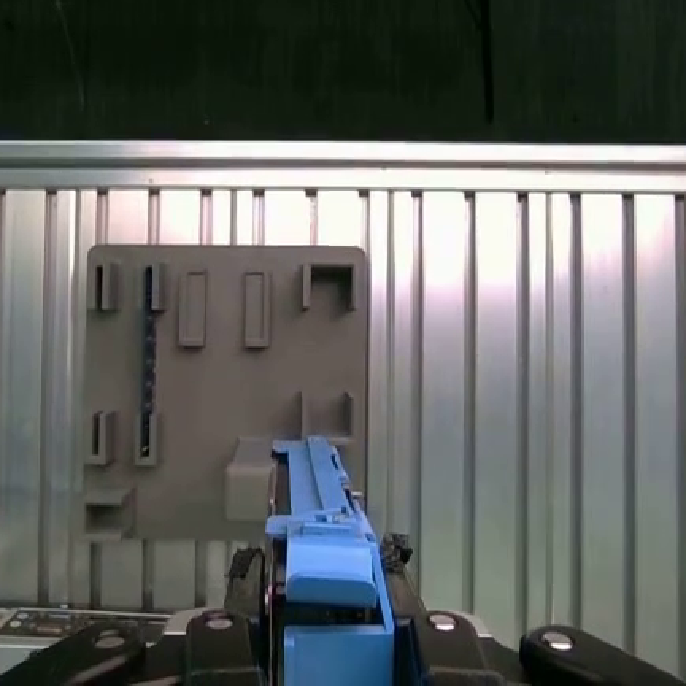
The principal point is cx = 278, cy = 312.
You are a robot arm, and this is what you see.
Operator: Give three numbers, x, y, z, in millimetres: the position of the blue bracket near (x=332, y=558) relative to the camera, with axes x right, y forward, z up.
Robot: (11, 129, -51)
